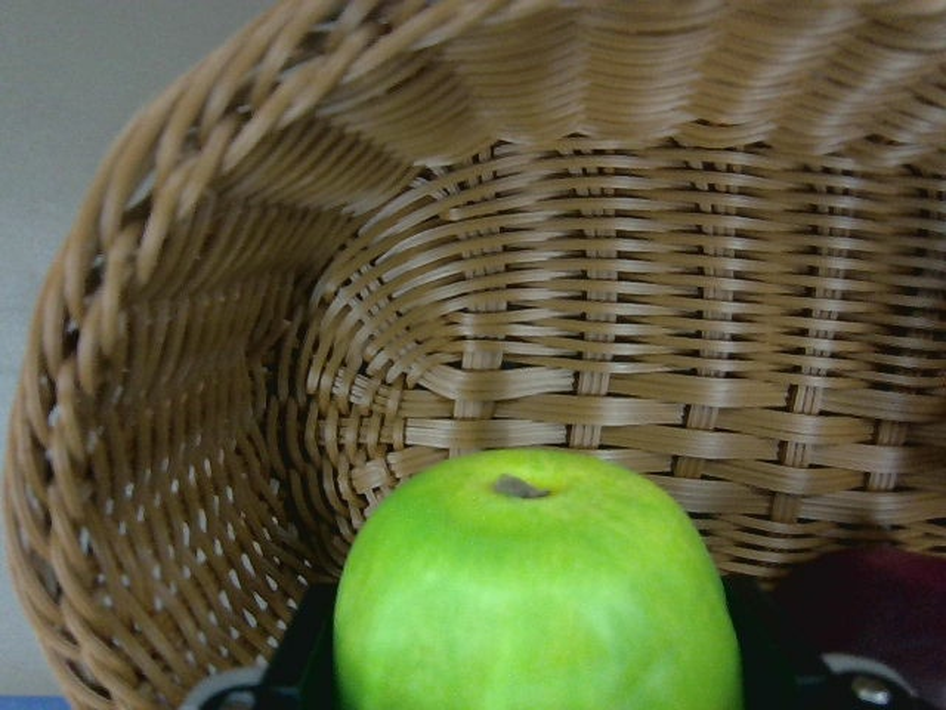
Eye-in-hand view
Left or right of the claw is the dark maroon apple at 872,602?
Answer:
right
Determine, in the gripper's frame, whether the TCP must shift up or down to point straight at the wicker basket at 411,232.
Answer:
up
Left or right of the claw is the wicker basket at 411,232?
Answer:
left
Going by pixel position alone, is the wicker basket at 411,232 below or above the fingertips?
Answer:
above
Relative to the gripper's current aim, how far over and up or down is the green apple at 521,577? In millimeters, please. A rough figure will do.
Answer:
left by 4 mm, then up by 23 mm
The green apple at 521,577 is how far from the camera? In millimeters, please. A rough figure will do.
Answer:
roughly 121 mm
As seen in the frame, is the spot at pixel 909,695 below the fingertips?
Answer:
yes
